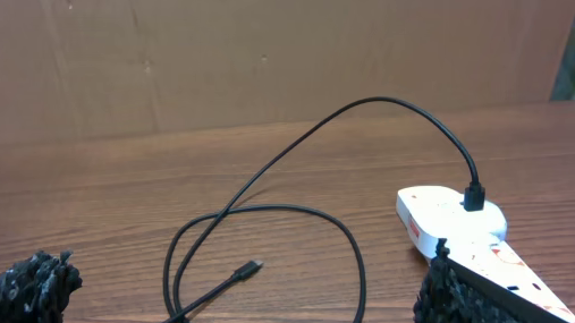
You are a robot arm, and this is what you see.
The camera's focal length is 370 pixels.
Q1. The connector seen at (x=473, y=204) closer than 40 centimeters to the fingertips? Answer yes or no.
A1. yes

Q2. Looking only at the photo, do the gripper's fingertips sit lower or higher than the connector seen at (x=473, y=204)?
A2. lower

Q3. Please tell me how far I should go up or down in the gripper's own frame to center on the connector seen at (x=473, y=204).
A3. 9.8 centimeters down

